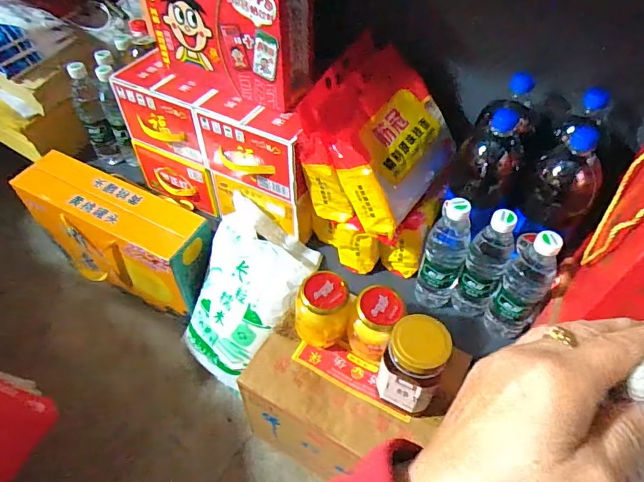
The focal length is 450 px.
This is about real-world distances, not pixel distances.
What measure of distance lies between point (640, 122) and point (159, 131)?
0.847 meters

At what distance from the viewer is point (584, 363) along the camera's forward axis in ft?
0.618

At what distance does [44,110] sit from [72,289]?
1.506 feet

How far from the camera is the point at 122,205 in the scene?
3.044ft

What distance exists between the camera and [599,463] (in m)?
0.172

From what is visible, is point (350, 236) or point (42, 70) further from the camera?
point (42, 70)

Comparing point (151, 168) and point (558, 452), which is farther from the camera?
point (151, 168)

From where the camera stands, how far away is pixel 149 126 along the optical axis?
87.2cm

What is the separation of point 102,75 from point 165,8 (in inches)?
11.72

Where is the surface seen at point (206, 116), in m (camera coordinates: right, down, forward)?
(-0.197, -0.212, 0.772)

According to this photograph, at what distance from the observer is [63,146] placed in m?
1.083

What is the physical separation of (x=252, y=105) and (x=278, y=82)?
0.076m

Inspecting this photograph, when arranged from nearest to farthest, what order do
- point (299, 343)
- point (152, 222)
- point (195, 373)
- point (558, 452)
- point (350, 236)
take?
point (558, 452) < point (299, 343) < point (350, 236) < point (152, 222) < point (195, 373)

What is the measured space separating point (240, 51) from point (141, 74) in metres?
0.258

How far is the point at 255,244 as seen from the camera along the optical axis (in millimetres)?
848

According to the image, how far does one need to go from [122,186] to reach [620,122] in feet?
3.187

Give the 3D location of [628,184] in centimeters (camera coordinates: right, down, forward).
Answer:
(40.7, -7.5, 60.1)

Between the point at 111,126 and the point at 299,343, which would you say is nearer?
the point at 299,343

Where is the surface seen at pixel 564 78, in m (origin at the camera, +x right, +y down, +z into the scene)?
(0.426, -0.287, 0.795)

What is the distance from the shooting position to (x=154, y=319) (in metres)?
1.069

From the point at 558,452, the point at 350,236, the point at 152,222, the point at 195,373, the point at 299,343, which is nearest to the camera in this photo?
the point at 558,452

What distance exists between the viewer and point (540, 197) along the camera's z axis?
2.173ft

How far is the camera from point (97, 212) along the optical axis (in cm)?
91.4
